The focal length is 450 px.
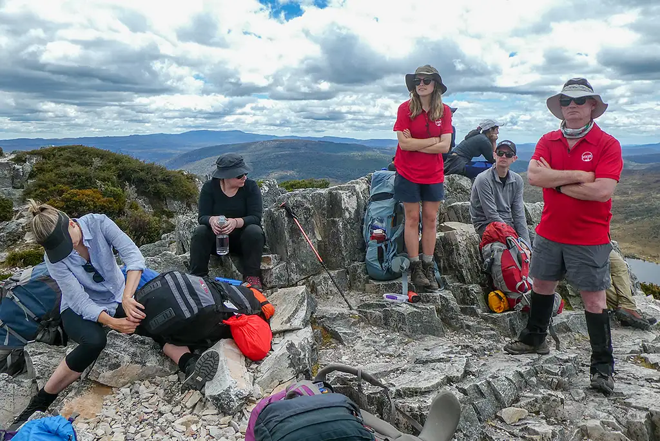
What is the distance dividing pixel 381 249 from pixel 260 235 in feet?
7.68

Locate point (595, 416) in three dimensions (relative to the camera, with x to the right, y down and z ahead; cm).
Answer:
(286, 211, 480)

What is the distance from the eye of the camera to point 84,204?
20172 millimetres

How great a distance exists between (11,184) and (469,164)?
2440cm

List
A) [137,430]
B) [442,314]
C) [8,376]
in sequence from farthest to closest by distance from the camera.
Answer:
[442,314], [8,376], [137,430]

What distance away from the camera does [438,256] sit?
877 centimetres

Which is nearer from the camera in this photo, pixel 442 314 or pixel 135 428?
pixel 135 428

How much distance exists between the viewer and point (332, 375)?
533cm

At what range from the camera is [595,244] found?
4973 millimetres

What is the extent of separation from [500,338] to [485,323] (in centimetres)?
38

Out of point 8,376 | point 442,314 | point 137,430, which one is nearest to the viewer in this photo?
point 137,430

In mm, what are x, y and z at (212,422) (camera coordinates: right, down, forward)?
(-1232, 2117, 4676)

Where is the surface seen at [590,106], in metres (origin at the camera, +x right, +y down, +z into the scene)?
(2.89, -1.26, 4.96)

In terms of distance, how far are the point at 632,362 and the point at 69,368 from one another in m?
7.50

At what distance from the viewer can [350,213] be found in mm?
9055

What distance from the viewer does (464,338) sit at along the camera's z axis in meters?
7.01

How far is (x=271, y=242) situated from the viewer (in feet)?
27.8

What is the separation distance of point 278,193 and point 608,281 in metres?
7.16

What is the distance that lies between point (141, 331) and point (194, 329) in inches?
28.7

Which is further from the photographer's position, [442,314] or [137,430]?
[442,314]

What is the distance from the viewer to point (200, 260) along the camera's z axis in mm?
7191

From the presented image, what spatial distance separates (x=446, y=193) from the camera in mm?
11141

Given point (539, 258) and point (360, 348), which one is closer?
point (539, 258)
